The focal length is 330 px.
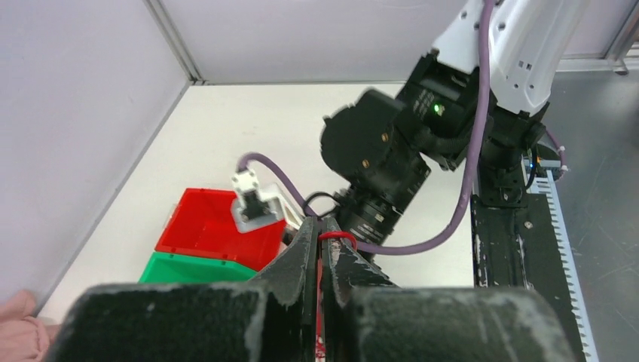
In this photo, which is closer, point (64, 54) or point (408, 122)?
point (408, 122)

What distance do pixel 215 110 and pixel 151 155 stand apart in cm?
18.3

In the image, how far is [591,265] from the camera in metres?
0.45

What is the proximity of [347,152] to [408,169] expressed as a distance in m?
0.06

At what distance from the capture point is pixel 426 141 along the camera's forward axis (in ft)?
0.86

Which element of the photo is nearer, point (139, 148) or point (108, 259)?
point (108, 259)

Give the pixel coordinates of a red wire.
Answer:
[337, 236]

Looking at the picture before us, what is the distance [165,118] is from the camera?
0.84 meters

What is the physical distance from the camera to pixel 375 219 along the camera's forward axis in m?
0.29

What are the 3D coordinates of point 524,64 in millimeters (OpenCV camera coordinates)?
(248, -146, 402)

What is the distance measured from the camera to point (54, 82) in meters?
0.59

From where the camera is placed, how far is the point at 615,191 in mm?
511

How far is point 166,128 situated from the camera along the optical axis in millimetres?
795

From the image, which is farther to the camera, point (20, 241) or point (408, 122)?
point (20, 241)

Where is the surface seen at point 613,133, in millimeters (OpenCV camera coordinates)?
(517, -87, 576)

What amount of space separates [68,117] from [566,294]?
876mm

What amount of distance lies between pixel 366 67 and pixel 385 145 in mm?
662

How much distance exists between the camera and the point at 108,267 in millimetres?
586
